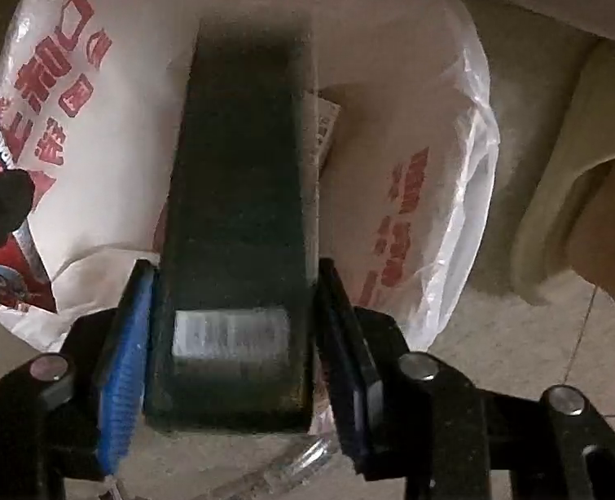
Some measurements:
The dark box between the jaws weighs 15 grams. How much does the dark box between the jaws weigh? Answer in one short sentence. It weighs 15 grams.
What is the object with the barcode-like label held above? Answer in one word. Bag
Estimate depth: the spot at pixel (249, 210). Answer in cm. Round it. The camera is 11cm from the spot at pixel (249, 210).
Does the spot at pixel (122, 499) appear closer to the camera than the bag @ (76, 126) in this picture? No
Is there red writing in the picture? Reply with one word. Yes
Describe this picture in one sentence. A gripper with black arms holds a dark box with a white label over an open white plastic bag with red writing, set on a tiled floor.
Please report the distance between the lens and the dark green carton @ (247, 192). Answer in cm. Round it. Approximately 12cm.
